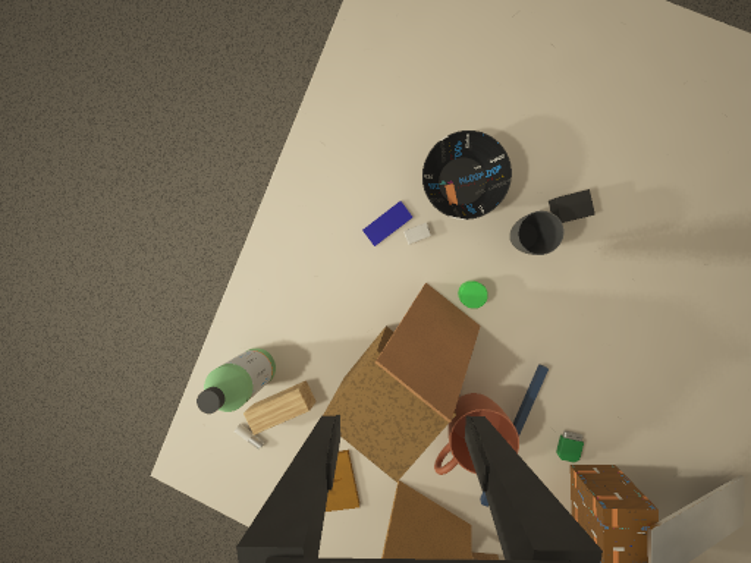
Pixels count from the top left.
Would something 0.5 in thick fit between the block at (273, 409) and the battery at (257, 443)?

yes

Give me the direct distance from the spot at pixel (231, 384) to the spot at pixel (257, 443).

approximately 6.6 in

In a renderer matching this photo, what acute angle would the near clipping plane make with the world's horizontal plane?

approximately 7 deg

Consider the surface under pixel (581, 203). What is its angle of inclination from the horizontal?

approximately 0 deg

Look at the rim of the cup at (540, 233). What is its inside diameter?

approximately 2.1 in

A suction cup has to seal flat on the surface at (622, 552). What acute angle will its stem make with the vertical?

approximately 0 deg

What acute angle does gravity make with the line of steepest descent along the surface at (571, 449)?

approximately 89 deg

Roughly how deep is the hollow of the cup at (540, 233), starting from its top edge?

approximately 2.7 in

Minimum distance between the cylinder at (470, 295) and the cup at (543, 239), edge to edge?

approximately 2.6 in

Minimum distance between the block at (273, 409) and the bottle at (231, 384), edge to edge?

approximately 0.8 in

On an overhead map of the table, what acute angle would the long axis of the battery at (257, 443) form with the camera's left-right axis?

approximately 35 deg

